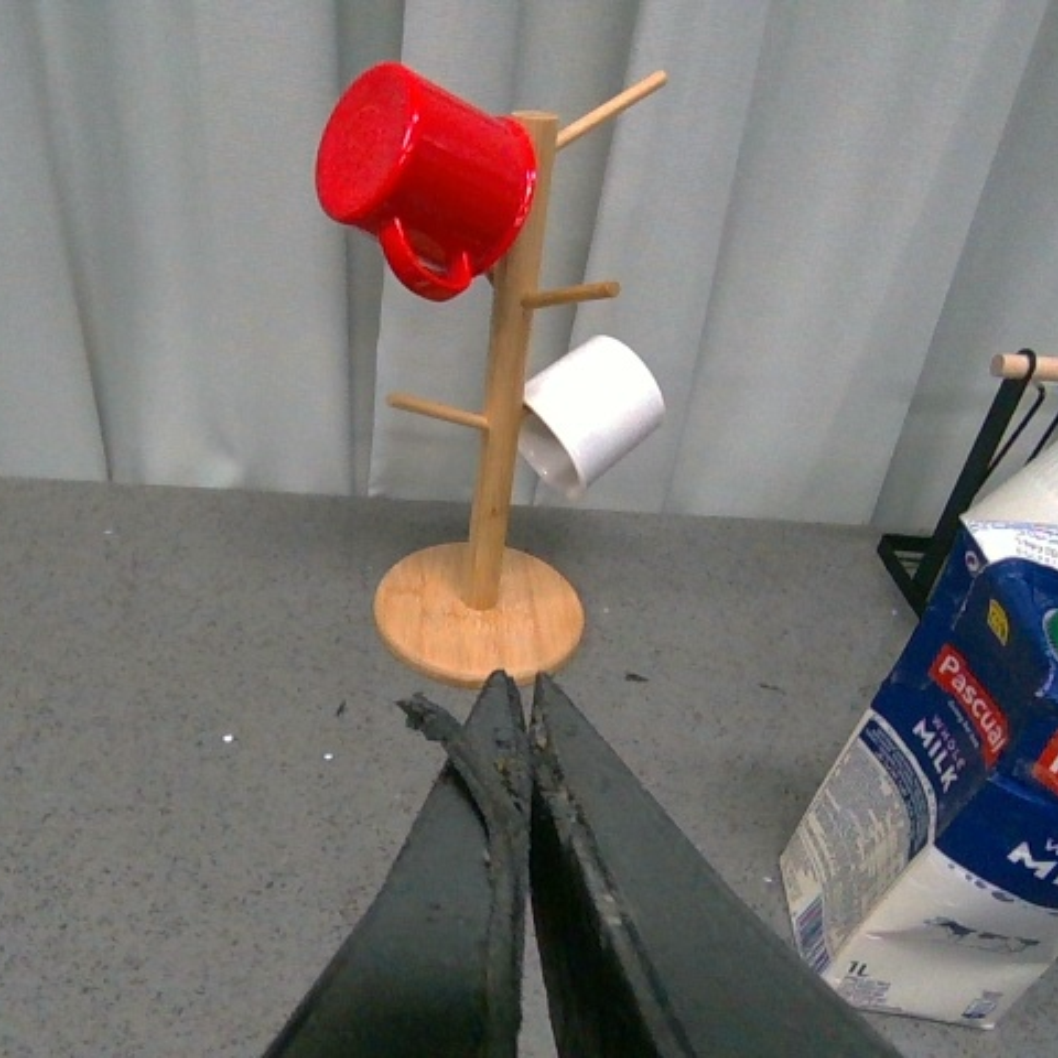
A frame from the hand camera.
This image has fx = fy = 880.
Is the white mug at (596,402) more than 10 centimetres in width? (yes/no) No
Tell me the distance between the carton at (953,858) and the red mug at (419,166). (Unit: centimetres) 31.4 centimetres
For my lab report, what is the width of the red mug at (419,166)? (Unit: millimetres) 92 millimetres
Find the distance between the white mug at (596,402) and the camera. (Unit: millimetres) 470 millimetres
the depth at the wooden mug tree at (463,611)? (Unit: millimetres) 545 millimetres
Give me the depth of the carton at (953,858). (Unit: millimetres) 292 millimetres
